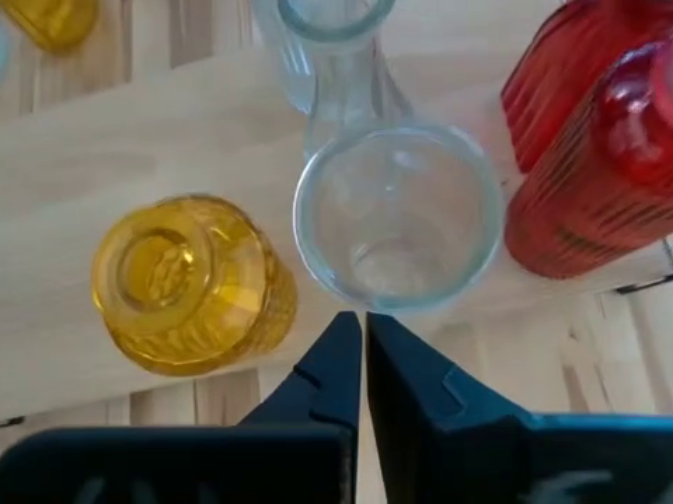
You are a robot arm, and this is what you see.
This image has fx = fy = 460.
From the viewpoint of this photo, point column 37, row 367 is 25.8 centimetres away.
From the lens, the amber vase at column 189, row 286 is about 15.3 centimetres away.
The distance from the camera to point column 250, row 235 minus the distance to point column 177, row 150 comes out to -10.8 centimetres.
